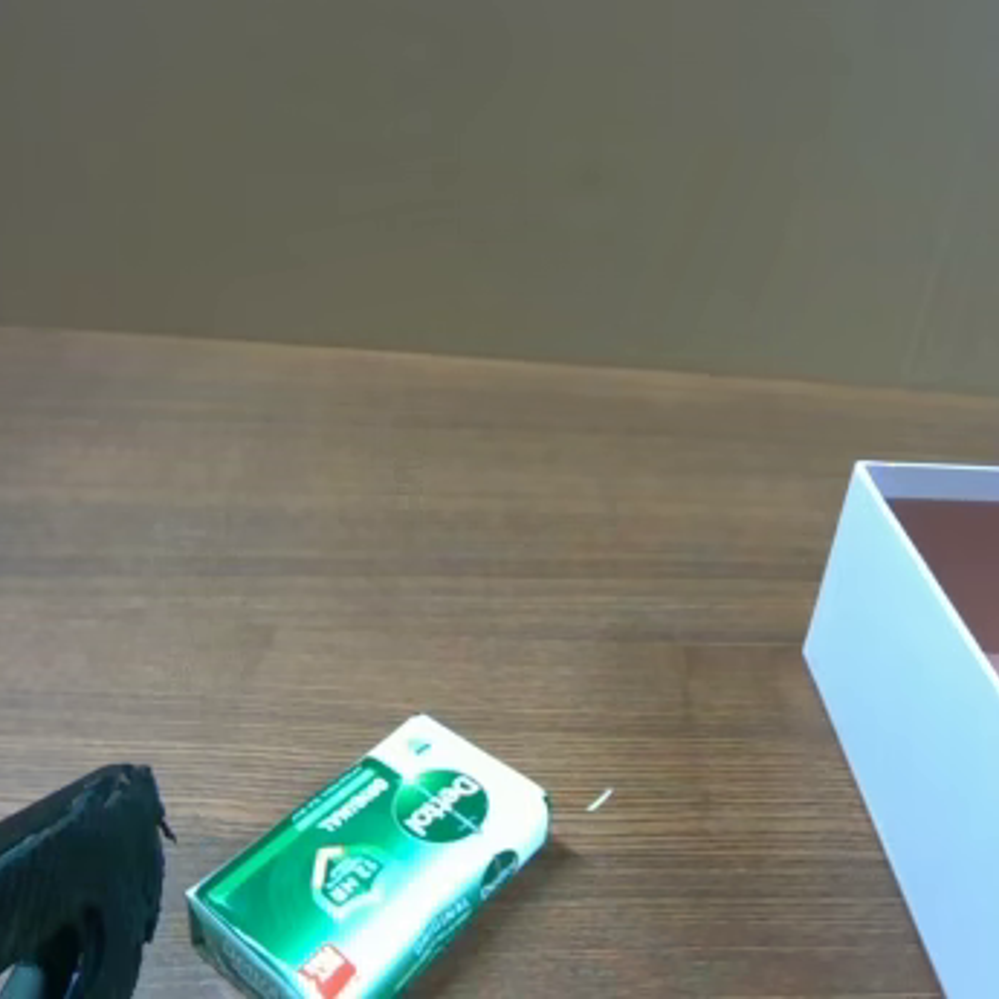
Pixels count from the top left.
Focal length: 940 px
am i left of the green soap carton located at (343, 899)
[A] Yes
[B] No
Answer:
B
Forward distance along the gripper's axis, fingertips to the green soap carton?
[A] 19 cm
[B] 36 cm
[C] 5 cm
[D] 10 cm
Answer:
D
What vertical correction in the tool frame aligns the tool tip with the green soap carton?
[A] down by 13 cm
[B] up by 13 cm
Answer:
A
